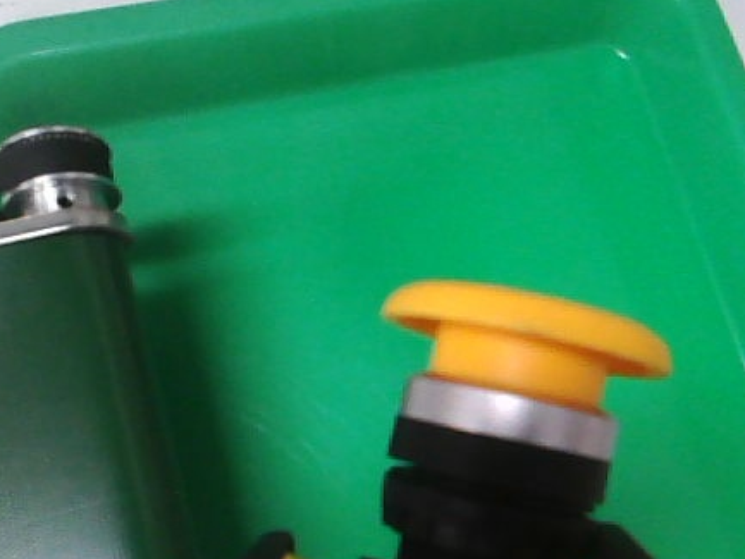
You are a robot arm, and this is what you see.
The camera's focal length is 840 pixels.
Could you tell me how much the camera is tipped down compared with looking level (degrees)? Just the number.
69

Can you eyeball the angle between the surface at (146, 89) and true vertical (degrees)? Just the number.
23

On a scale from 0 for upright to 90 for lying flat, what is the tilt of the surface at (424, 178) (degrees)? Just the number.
90

